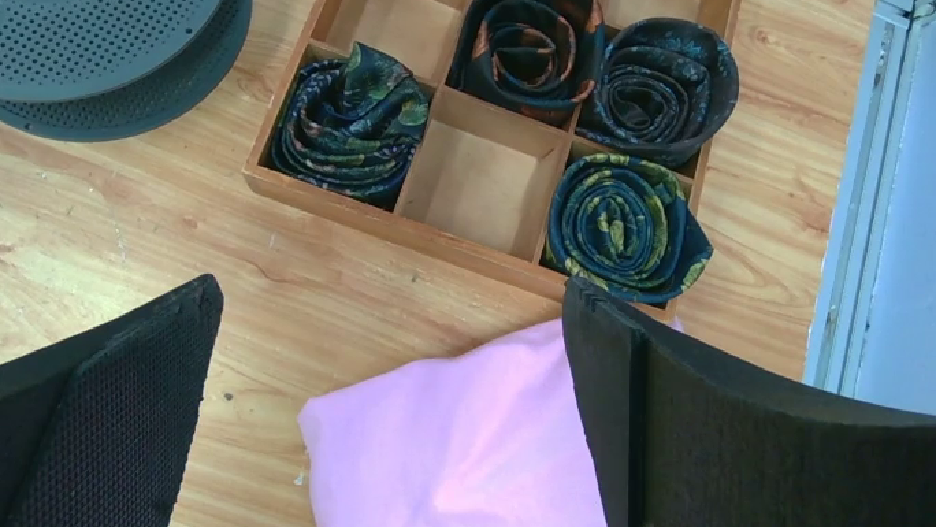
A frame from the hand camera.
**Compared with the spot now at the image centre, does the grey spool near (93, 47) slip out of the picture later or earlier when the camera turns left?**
Later

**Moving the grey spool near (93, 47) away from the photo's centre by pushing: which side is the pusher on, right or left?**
Right

